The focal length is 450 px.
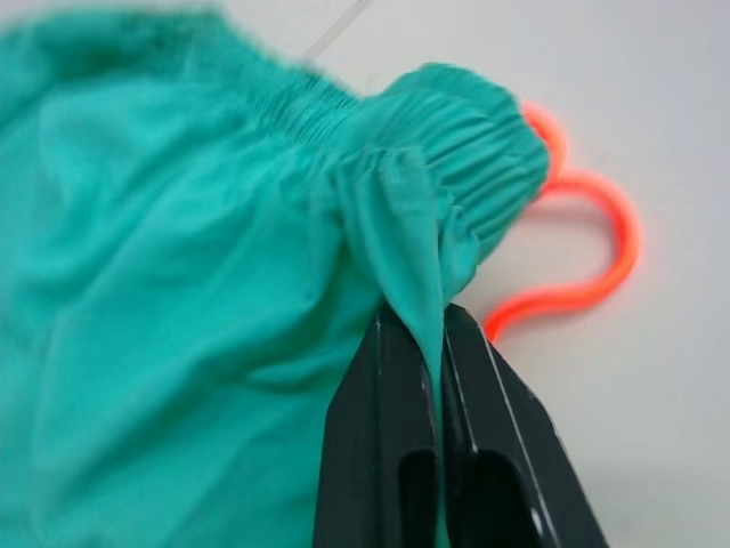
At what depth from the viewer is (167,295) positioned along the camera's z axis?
0.380 feet

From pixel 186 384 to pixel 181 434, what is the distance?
0.037 feet

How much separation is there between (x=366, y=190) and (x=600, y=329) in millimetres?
72

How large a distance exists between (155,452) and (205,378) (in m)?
0.020

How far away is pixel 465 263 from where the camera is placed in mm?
85

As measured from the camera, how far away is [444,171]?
0.293 ft

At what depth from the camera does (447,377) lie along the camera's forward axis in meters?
0.067

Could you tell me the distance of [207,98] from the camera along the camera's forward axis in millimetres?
137

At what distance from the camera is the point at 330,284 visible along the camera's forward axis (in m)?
0.094

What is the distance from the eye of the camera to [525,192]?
9.3 centimetres

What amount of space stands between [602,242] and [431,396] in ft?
0.272

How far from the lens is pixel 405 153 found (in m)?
0.084

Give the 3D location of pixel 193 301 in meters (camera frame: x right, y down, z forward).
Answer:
(-0.042, 0.007, 0.112)

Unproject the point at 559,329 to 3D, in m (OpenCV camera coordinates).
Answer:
(0.050, 0.014, 0.113)

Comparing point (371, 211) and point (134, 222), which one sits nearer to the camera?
point (371, 211)

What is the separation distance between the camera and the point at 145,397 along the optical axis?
101 millimetres

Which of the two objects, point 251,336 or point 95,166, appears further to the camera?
point 95,166

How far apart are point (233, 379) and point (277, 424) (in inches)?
0.56

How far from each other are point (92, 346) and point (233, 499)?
0.056 metres

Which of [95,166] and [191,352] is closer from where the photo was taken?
[191,352]

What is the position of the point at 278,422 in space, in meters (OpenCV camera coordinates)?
(-0.018, 0.032, 0.096)
